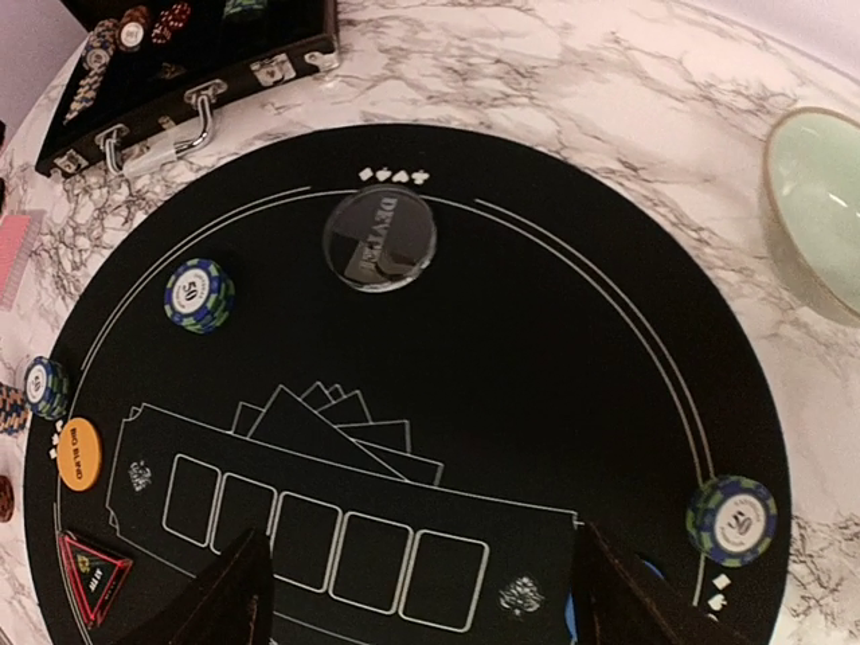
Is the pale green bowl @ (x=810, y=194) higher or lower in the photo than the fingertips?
Higher

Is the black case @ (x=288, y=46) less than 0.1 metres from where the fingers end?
No

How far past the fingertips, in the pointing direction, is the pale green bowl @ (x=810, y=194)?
0.127 metres

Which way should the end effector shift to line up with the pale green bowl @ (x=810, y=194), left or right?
Right

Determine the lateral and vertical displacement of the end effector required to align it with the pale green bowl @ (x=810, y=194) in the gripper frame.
Right by 0.208 metres, up by 0.069 metres

